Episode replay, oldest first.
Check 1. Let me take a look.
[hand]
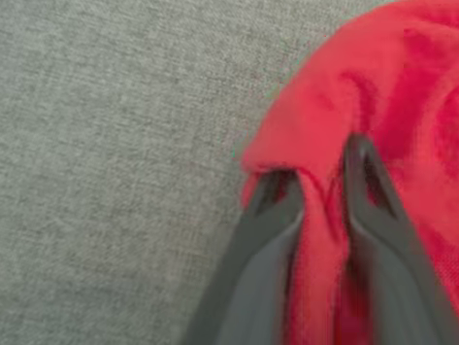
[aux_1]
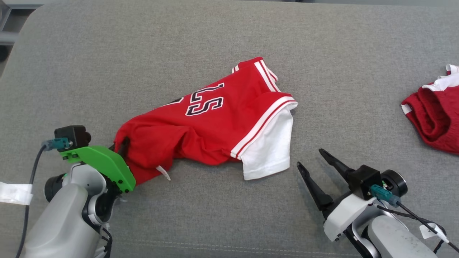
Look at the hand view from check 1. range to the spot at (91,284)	11.5 centimetres.
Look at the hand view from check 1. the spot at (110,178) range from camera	11.9 centimetres.
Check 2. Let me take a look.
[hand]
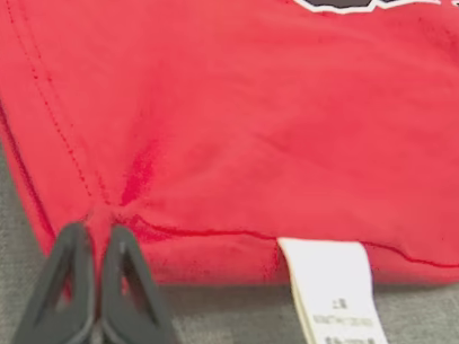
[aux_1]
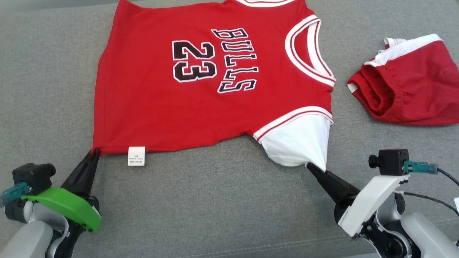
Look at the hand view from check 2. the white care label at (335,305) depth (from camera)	13.0 centimetres.
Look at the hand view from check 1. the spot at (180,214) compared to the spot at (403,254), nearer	The spot at (403,254).
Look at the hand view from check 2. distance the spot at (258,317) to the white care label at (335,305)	2.3 centimetres.
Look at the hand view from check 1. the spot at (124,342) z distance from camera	11.4 centimetres.
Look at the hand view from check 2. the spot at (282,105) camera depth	18.7 centimetres.
